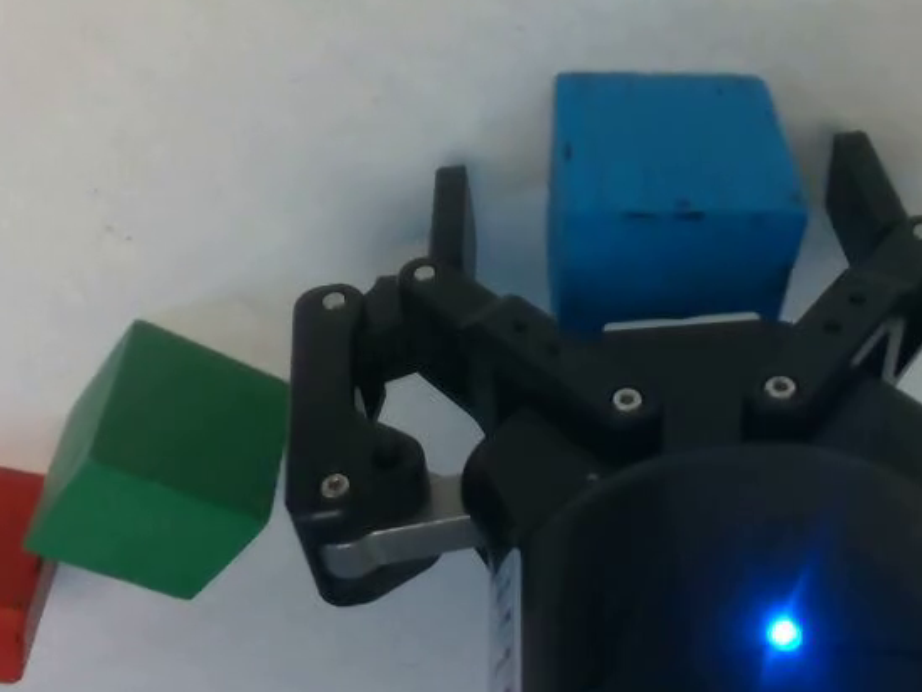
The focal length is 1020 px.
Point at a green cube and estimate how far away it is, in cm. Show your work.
Pixel: (167, 459)
Edge pixels: (128, 580), (210, 350)
Apparent span = sqrt((210 - 128)^2 + (580 - 350)^2) = 244 px
Real span: about 6.7 cm
Depth = focal length * real span / apparent span = 1020 * 6.7 / 244 = 28.0 cm
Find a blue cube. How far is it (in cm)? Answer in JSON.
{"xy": [679, 215], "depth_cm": 20.3}
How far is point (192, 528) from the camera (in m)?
0.27
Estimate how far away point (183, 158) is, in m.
0.25
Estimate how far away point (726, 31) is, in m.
0.23
